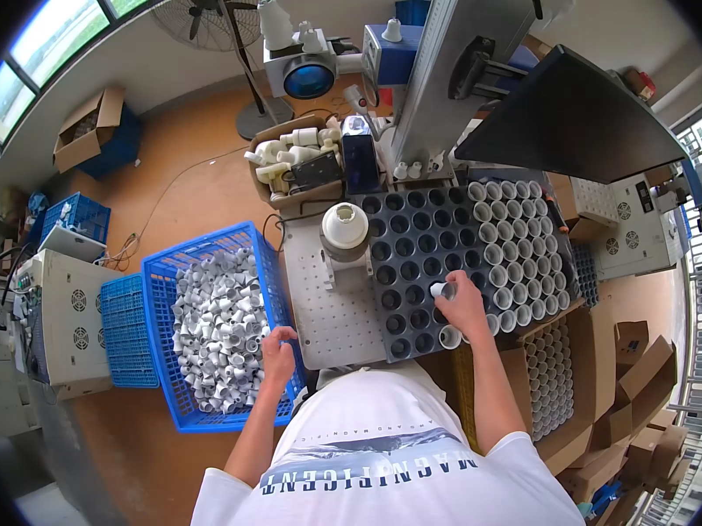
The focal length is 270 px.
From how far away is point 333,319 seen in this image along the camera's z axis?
2.003 feet

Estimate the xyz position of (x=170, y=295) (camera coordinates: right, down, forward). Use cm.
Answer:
(-99.2, 16.8, 123.1)

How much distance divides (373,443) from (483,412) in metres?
0.244

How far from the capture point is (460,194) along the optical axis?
618 millimetres

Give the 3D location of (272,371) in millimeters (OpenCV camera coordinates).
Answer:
(-139, 188, 429)

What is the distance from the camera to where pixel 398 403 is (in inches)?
12.60

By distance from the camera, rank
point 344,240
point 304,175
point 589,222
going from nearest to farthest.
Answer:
point 344,240 → point 304,175 → point 589,222

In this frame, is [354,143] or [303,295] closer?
[303,295]

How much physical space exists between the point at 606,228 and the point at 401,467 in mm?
2081

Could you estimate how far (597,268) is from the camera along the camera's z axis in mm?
1376

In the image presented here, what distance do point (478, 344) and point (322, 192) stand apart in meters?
0.457

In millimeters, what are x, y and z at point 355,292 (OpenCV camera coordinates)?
(11, 68, 620)

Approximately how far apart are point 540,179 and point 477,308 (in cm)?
61.2

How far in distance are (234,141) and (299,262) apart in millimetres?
1470

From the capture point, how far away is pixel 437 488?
0.175 m

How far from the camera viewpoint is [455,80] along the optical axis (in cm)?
33.5

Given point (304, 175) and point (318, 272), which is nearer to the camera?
point (304, 175)

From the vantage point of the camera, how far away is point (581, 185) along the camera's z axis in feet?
3.801

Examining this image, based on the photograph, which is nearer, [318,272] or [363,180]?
[318,272]

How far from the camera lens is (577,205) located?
1176 mm

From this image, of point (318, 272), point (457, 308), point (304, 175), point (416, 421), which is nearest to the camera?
point (416, 421)

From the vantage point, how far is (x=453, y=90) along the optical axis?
0.356 m

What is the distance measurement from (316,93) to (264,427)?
0.576m
